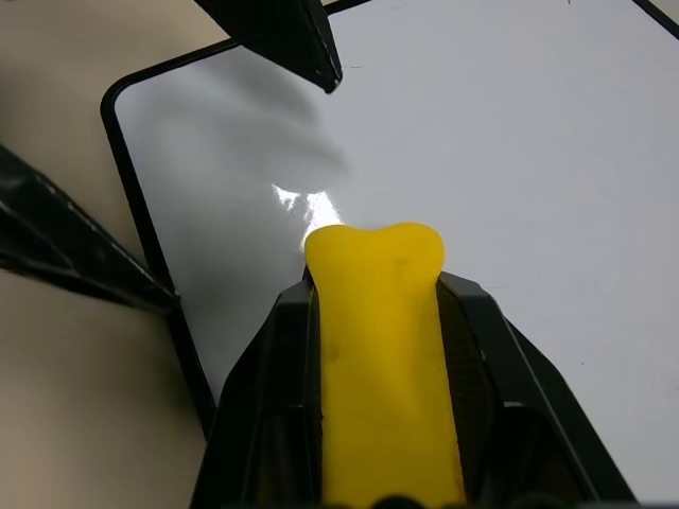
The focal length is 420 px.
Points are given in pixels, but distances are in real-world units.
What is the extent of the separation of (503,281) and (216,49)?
11.8cm

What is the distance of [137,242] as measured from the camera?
0.386ft

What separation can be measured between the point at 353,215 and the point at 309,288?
0.123ft

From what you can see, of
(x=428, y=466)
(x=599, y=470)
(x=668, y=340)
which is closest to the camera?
(x=599, y=470)

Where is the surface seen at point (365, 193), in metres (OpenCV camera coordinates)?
(0.009, -0.018, 0.126)

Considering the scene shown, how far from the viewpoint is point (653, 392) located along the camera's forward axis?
10.4 cm

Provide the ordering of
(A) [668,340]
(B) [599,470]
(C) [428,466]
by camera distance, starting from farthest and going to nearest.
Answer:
(A) [668,340] → (C) [428,466] → (B) [599,470]

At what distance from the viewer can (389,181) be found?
0.419 ft

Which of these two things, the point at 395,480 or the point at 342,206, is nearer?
the point at 395,480

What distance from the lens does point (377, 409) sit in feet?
0.27

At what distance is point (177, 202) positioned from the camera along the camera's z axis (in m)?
0.12

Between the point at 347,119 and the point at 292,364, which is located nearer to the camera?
the point at 292,364

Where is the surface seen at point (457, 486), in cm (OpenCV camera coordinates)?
(2.3, 4.3, 7.6)

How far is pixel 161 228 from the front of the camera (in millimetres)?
117

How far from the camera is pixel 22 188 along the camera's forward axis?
0.06m

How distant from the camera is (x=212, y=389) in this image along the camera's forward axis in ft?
0.32

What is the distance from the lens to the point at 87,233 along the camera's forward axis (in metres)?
0.07

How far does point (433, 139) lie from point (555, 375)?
0.09 metres

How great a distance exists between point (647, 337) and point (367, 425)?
0.08 metres

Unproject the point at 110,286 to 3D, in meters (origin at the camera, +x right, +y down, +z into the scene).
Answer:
(-0.038, 0.006, 0.070)

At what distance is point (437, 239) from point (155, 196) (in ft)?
0.26

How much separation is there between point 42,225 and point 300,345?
0.04 m
